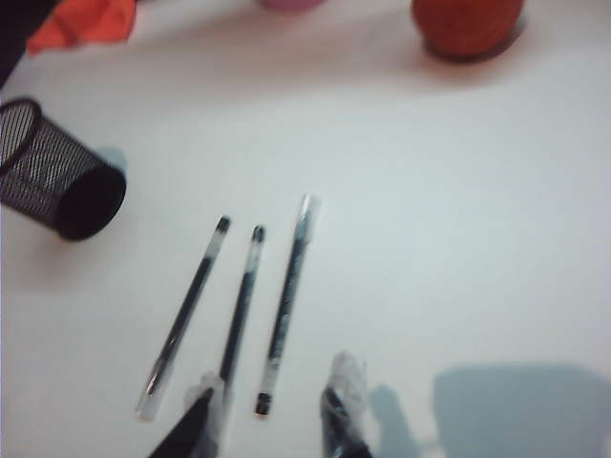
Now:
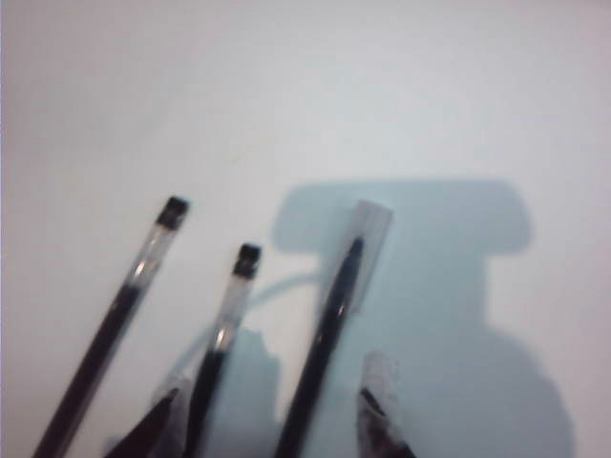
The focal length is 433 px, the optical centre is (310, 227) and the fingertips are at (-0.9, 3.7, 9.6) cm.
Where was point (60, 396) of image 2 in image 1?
[172, 323]
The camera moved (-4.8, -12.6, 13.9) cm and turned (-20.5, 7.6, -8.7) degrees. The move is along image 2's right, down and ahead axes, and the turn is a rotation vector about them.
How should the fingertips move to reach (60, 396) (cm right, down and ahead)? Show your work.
In image 1: (172, 323)
Lens distortion: small
With the camera's turn undone = (172, 323) rotated by (20.5, -7.6, 8.7) degrees = (105, 140)
Shift in y = 140 - 396 = -256 px
Pixels from centre = 140 - 227 = -87 px
Depth = (focal length × move down - pixels from centre × move ahead) / shift = (433 × (-12.6) - (-87) × 13.9) / (-256) = (-5455.8 - (-1209.3)) / (-256) = -4246.5 / (-256) = 16.6 cm
Right of the camera = (x - centre x) × depth / focal length = (60 - 310) × 16.6 / 433 = -9.6 cm
Down from the camera = (y - centre y) × depth / focal length = (396 - 227) × 16.6 / 433 = 6.5 cm
Offset = (right, down, depth) - fingertips = (-9.6, 6.5, 16.6) - (-0.9, 3.7, 9.6) = (-8.7, 2.8, 7.0) cm
Between the fingers? no
